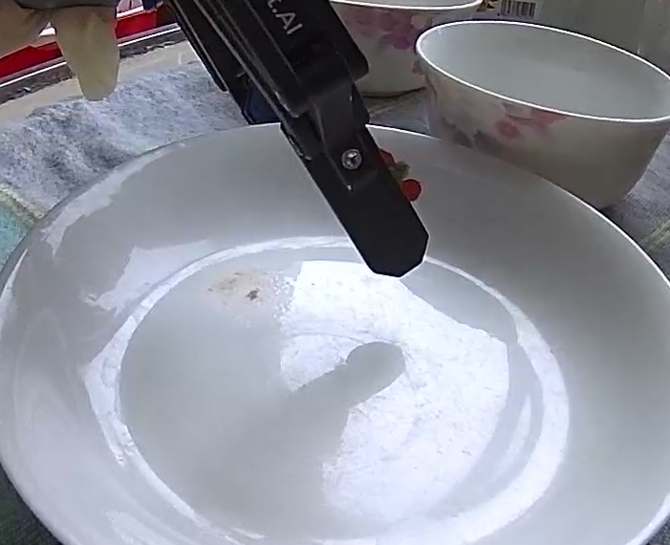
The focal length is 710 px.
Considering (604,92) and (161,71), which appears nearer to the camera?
(604,92)

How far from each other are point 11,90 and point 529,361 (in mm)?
328

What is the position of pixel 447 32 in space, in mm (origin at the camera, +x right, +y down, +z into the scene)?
(47, -104, 295)

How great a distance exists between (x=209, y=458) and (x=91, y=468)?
0.027 metres

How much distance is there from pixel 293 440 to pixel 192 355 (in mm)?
35

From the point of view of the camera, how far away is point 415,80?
0.349 m

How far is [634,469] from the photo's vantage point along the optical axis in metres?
0.131

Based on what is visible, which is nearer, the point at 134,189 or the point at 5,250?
the point at 134,189

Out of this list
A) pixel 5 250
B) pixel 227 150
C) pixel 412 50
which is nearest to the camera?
pixel 227 150

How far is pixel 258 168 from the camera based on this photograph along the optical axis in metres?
0.212

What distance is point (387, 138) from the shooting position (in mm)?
227

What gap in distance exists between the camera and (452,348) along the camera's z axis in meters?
0.180

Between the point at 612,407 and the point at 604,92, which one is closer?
the point at 612,407

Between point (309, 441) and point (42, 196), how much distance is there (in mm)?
176

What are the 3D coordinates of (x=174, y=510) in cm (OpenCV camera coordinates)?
(-3.3, 4.8, 13.8)

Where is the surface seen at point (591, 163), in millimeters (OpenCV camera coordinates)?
(89, -40, 237)

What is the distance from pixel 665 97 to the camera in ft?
0.872

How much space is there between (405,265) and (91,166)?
0.171 meters

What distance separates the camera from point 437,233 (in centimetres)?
21.1

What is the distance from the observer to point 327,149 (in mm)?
155

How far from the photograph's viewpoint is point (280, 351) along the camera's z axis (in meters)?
0.177

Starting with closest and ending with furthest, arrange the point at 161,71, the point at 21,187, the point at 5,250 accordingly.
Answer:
the point at 5,250 → the point at 21,187 → the point at 161,71

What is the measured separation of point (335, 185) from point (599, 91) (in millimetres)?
191
